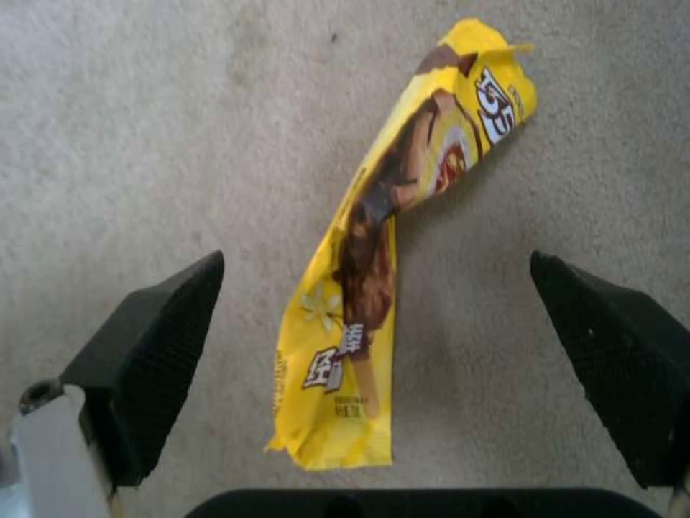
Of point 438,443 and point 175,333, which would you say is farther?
point 438,443

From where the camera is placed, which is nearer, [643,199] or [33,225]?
[643,199]

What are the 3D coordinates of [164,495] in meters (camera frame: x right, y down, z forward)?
(-0.099, 0.098, 0.192)

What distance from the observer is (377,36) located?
0.188 m

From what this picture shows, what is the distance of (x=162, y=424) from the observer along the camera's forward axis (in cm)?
8.7

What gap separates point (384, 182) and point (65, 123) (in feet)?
0.655

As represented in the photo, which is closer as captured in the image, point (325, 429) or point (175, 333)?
point (175, 333)

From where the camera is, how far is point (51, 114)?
208mm

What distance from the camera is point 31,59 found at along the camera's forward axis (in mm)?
209

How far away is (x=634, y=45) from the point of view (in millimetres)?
174

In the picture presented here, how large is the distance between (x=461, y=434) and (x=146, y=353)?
0.489 ft

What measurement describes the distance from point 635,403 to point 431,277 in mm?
105

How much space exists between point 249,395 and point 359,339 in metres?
0.066

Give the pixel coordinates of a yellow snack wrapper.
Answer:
(374, 273)

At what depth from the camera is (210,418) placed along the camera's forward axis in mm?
188

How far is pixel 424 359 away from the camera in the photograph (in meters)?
0.178

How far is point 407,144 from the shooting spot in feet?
0.444

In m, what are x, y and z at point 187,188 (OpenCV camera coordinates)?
(-0.088, -0.030, 0.196)
